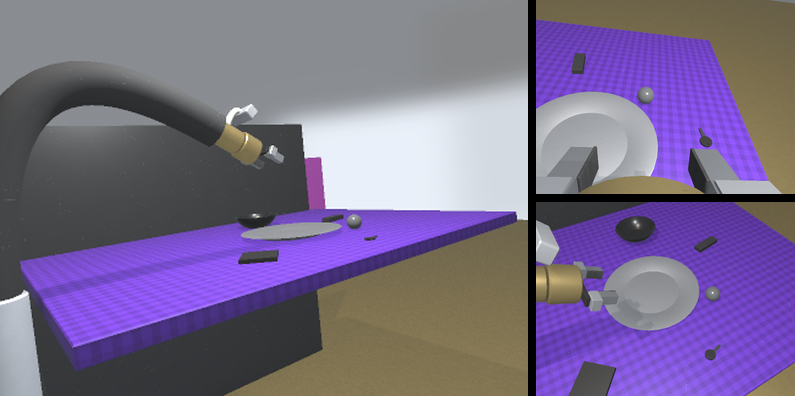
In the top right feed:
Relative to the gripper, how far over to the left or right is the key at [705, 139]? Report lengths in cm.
Right 12.6 centimetres.
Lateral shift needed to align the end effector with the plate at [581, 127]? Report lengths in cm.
Left 12.7 centimetres.
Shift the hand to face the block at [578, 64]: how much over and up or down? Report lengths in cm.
Left 18.1 centimetres / up 4.1 centimetres.
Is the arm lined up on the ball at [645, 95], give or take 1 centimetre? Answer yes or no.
No.
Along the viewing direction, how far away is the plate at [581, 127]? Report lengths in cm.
Approx. 34.6 centimetres.
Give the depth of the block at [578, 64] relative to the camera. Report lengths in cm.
Approx. 47.0 centimetres.
